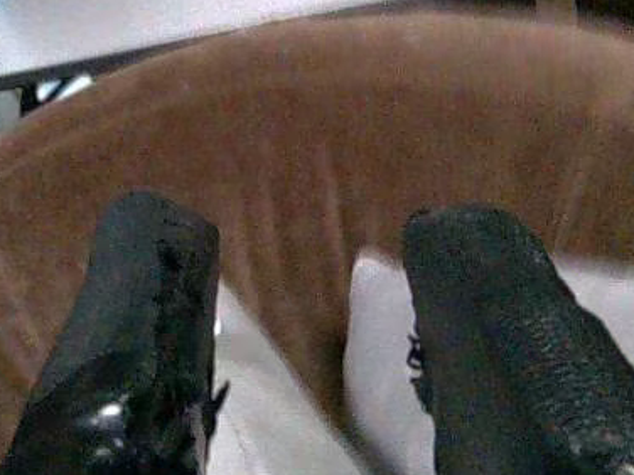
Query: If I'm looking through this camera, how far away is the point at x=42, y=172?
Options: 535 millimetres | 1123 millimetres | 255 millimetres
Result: 535 millimetres
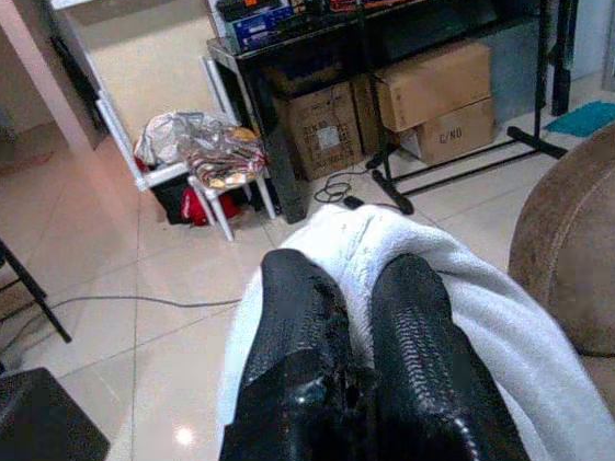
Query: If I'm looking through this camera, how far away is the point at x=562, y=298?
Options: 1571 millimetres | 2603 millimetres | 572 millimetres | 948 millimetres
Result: 572 millimetres
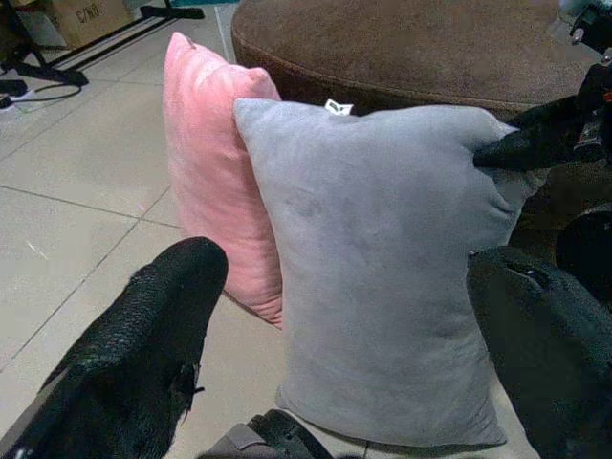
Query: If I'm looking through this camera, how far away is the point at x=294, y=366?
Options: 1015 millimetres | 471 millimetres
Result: 471 millimetres
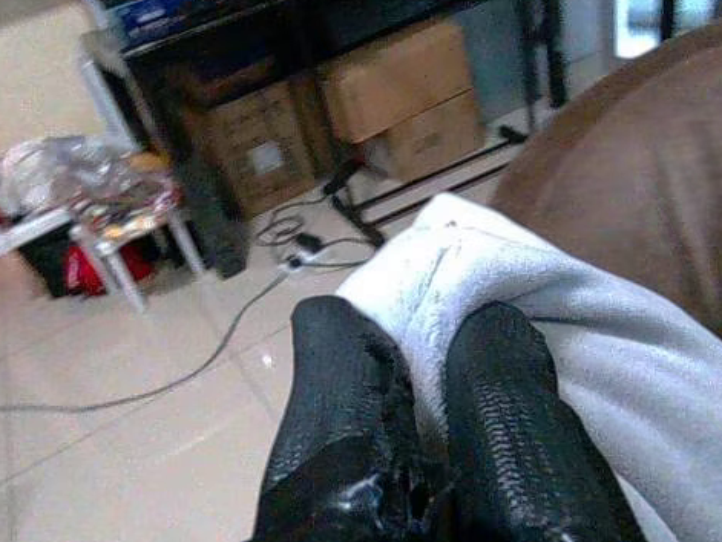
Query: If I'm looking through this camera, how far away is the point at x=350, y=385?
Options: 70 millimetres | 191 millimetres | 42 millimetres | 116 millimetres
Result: 70 millimetres
